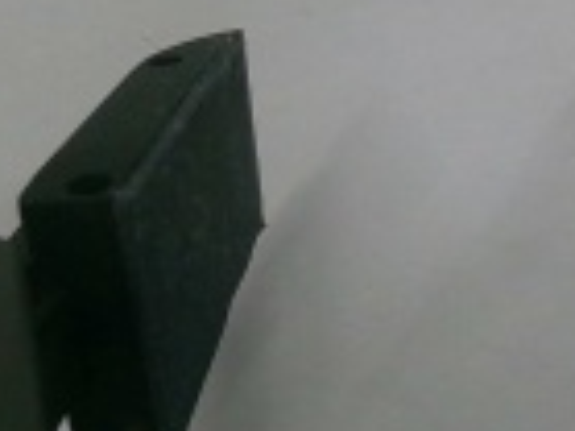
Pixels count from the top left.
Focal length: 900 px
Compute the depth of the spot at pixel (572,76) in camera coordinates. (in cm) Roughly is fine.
About 13 cm from the camera.
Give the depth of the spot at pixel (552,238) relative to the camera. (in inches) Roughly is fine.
Depth: 5 in.
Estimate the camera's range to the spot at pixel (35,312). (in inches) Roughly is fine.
The depth is 3 in.
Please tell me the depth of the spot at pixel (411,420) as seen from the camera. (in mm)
Roughly 111 mm.
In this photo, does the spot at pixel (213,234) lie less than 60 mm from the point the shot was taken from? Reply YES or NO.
NO
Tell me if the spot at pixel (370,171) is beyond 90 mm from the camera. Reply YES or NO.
YES
